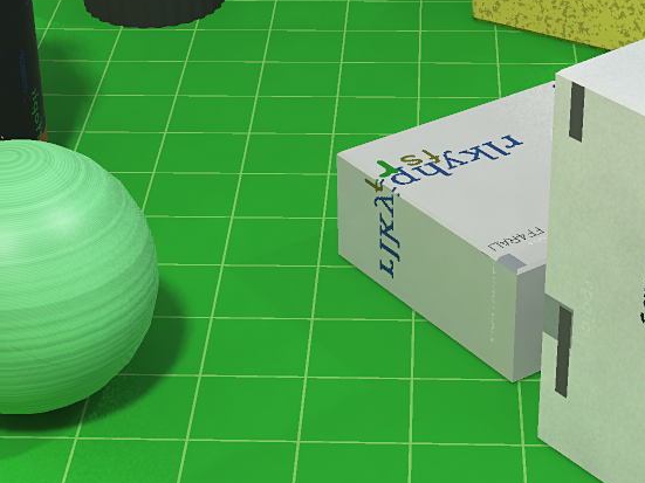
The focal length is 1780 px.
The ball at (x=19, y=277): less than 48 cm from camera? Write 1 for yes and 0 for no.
1
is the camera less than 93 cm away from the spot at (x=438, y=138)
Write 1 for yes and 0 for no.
1
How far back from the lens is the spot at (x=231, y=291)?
41.6 cm.
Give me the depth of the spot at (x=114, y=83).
51.5 cm.
